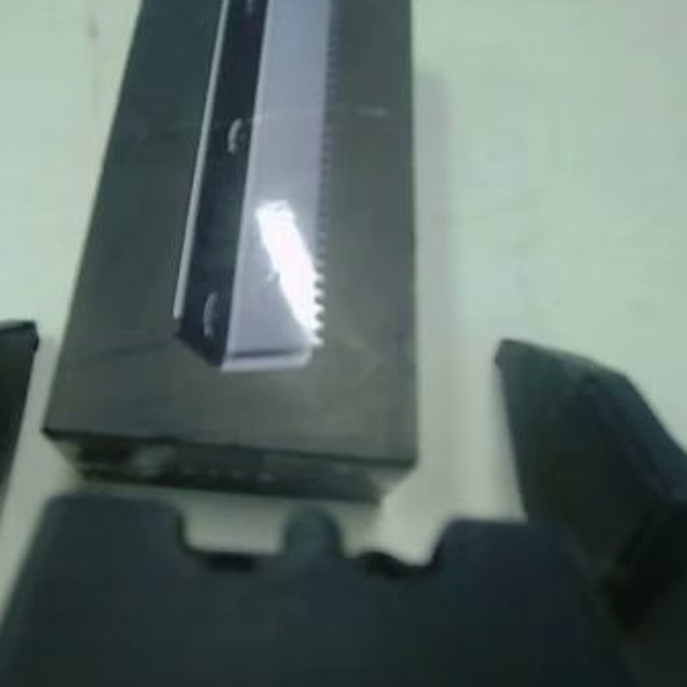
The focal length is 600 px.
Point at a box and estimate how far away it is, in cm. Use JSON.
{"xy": [239, 355], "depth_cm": 9.3}
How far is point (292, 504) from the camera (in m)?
0.108
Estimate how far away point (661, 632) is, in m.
0.074
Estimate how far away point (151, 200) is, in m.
0.102
